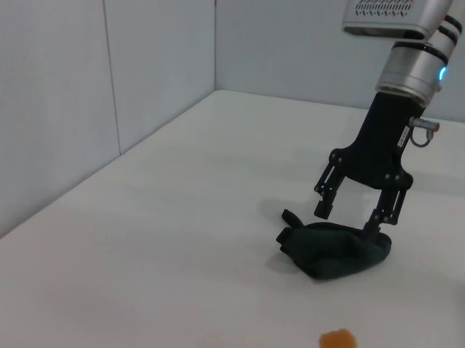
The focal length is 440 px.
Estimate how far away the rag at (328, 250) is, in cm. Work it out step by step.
True size ≈ 12.4 cm
Edges: (287, 255), (390, 243)
Size in pixels = √((390 − 287)² + (255 − 243)²) = 104 px
Distance from the camera = focal length × true size / size in pixels = 440 × 12.4 / 104 = 52.5 cm
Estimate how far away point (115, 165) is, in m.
0.698
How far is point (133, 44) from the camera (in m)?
0.704
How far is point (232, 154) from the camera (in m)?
0.750
